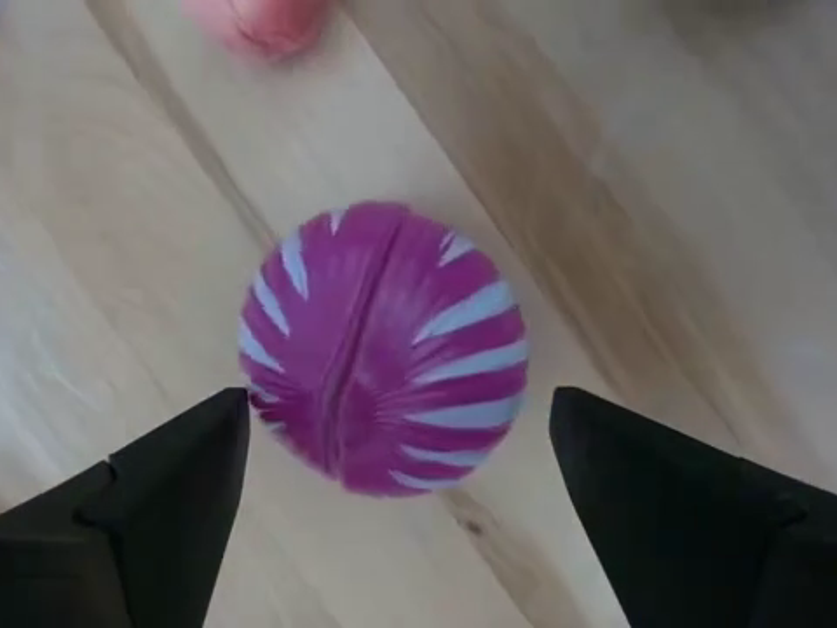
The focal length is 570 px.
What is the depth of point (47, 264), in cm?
15.0
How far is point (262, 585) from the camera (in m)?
0.155
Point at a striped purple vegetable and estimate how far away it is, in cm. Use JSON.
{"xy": [386, 342], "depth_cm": 9.0}
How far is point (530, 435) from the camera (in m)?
0.126
